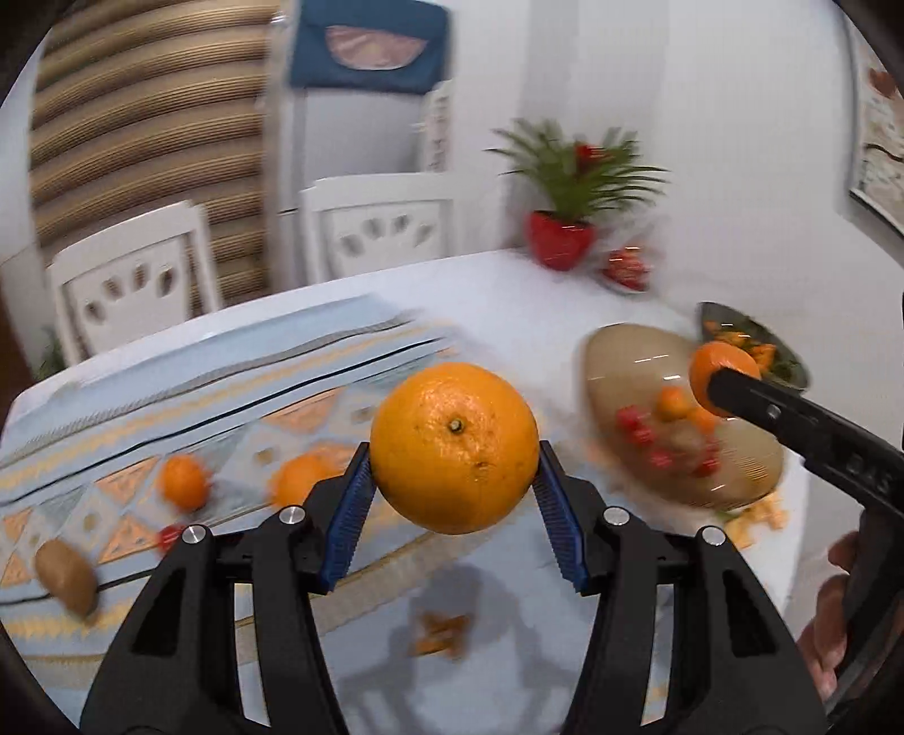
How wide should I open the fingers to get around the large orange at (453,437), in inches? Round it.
2 inches.

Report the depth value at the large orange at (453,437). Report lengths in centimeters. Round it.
9 centimeters.

